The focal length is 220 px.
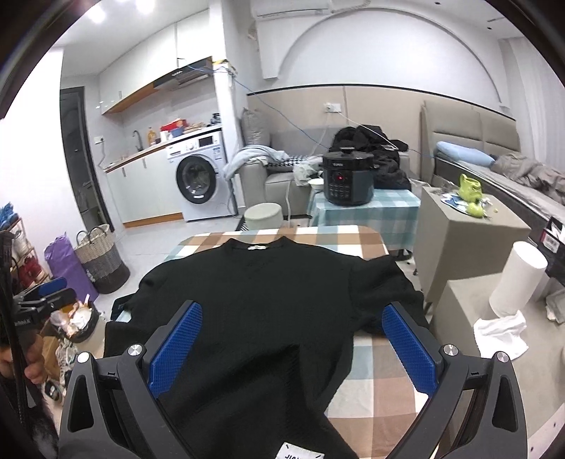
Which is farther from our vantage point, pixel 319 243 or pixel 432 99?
pixel 432 99

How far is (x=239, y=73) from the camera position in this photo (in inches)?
71.44

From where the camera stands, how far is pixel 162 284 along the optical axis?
1.652 feet

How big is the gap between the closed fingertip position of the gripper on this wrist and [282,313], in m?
0.280

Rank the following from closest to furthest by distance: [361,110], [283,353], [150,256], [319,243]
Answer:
[283,353] → [319,243] → [150,256] → [361,110]

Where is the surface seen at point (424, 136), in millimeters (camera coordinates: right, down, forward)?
(1778, -1401, 2215)

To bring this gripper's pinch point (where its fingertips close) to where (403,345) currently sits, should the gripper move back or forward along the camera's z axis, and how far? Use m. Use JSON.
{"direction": "back", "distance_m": 0.047}

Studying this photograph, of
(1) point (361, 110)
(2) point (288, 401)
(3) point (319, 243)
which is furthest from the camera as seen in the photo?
(1) point (361, 110)

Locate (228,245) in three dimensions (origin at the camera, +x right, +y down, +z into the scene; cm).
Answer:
(-18.9, 1.1, 64.1)

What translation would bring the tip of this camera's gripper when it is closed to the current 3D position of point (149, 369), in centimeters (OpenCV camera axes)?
(-5.3, 1.1, -7.2)

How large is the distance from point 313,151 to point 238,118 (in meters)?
0.955

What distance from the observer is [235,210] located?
7.540 feet

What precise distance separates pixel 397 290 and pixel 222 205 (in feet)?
7.044

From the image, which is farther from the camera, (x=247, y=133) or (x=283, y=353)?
(x=247, y=133)

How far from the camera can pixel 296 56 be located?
76.54 inches

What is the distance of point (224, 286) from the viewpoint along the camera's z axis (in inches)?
19.02

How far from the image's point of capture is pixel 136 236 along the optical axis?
2.335 metres

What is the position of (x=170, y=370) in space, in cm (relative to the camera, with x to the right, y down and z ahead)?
(-5.0, 5.4, 6.9)

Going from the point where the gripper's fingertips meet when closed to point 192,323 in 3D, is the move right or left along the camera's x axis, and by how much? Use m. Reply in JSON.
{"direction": "left", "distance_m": 0.052}

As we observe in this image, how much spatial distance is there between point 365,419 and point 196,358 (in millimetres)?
290

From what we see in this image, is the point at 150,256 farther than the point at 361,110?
No

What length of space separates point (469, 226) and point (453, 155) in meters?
1.934

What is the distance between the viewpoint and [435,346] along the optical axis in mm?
66

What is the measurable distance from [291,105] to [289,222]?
5.102 ft

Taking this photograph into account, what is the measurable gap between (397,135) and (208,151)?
2310mm

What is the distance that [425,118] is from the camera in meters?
2.077

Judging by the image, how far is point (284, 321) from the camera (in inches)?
14.59
